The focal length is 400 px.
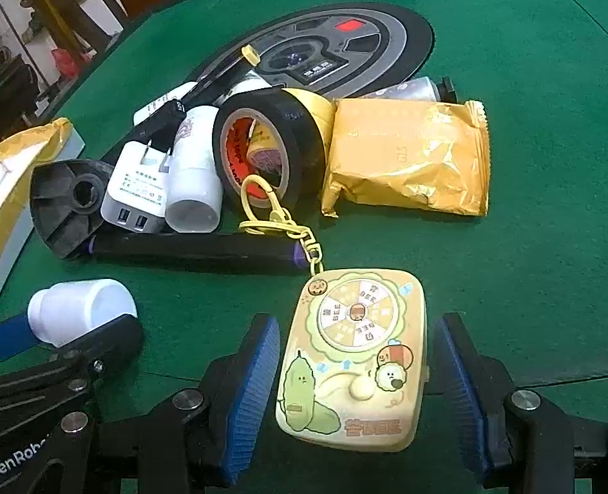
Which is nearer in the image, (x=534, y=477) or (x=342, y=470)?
(x=534, y=477)

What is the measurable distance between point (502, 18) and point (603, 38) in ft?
0.317

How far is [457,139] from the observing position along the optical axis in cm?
16.9

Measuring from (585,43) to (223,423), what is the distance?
351 mm

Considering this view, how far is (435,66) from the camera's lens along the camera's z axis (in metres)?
0.258

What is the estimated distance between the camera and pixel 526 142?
192mm

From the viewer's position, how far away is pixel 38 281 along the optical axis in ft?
0.860

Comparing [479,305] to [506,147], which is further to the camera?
[506,147]

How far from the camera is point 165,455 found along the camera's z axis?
66 millimetres

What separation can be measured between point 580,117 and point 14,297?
1.433ft

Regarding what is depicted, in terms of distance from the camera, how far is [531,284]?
0.148 meters

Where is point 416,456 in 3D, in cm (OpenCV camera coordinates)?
(3.8, 7.6, 12.4)

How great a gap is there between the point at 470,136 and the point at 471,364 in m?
0.119

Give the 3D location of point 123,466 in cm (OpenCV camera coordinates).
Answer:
(-4.1, 4.9, 7.2)

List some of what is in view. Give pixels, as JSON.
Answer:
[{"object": "yellow cartoon keychain toy", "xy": [352, 365]}]

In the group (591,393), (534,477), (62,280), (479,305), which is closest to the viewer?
(534,477)

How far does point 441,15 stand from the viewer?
30.8cm

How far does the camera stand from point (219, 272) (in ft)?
0.664
